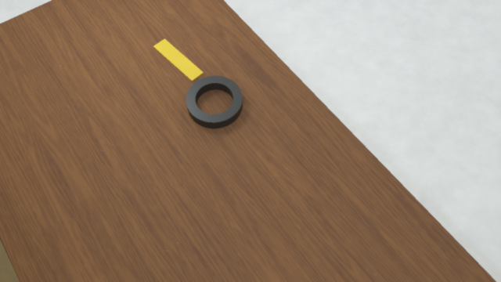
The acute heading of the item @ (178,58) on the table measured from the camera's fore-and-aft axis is 44 degrees.
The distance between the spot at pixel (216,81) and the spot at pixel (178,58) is 0.118 m.
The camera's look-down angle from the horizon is 61 degrees.
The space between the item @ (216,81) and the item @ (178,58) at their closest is 0.021 m.
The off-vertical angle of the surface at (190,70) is 90 degrees.
